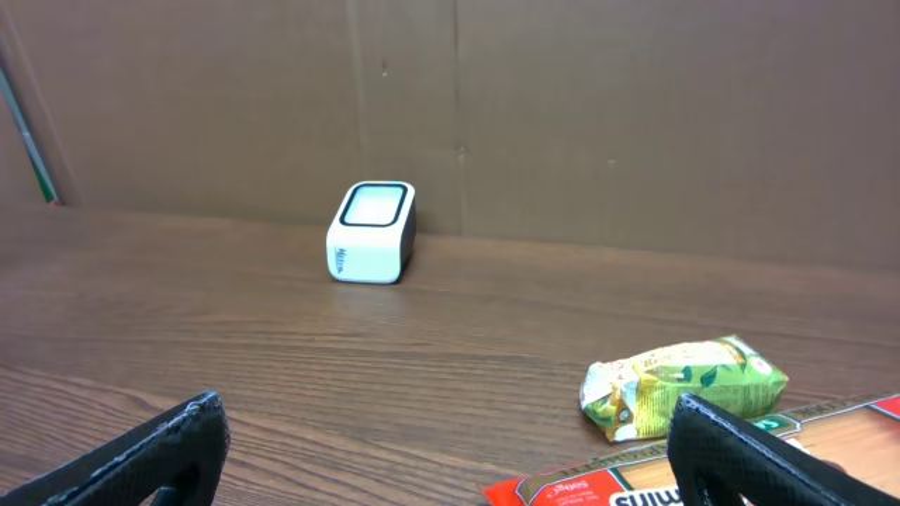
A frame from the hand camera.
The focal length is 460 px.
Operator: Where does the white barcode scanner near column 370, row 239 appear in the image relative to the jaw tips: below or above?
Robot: Above.
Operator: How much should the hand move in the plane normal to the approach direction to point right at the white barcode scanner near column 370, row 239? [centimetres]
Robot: Left by 8.8 centimetres, down by 13.3 centimetres.
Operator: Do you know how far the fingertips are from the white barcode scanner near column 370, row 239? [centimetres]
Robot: Approximately 43.6 centimetres.
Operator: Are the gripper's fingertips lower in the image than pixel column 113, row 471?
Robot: No.
